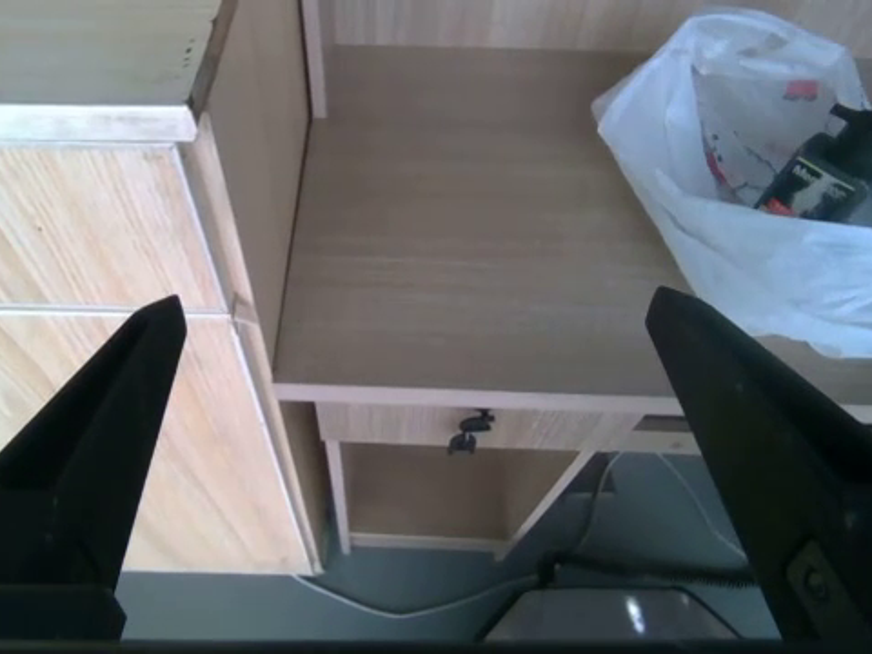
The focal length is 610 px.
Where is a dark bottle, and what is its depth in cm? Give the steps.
Pixel: (832, 175)
Endpoints: (801, 145), (865, 196)
Size in pixels = √((865 - 801)² + (196 - 145)²) = 82 px
Physical size ≈ 6.0 cm
Depth = focal length · physical size / size in pixels = 610 · 6.0 / 82 = 44.6 cm
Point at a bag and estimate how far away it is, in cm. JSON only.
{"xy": [707, 118], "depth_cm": 59.3}
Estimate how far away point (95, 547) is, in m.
0.091
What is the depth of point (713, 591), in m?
1.026
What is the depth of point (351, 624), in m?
1.003
